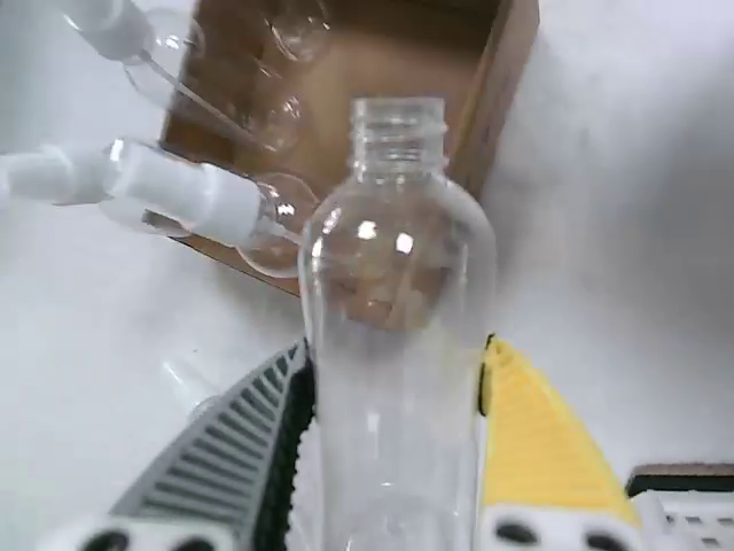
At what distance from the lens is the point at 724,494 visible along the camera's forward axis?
0.210m

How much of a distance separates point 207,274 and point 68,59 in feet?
0.560

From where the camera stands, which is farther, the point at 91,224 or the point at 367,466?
the point at 91,224

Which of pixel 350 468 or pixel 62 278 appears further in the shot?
pixel 62 278

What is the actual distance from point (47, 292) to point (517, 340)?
295mm

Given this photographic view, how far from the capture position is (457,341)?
0.356ft

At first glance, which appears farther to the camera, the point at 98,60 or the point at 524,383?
the point at 98,60

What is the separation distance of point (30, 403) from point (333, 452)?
1.042ft

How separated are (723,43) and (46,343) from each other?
1.328 ft

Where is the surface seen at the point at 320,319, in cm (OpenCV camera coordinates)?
(-0.8, 1.0, 11.1)

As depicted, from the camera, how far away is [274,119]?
28.6 cm

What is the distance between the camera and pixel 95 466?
1.073 feet

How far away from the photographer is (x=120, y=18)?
0.185m

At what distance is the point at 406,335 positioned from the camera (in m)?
0.104

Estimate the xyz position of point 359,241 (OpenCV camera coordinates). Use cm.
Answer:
(0.0, -0.6, 10.2)

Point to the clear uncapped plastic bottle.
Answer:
[396,334]

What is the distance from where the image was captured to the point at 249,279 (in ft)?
0.962

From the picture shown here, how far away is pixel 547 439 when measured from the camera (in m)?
0.094
